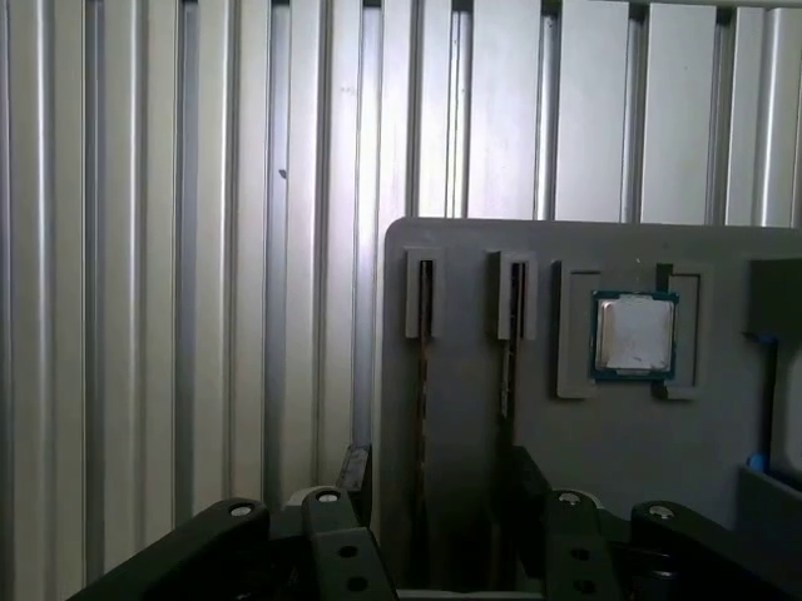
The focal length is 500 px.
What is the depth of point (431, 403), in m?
0.215
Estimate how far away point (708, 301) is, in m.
0.206
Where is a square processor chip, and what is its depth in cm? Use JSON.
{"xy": [633, 328], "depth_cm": 20.4}
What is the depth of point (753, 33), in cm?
21.9
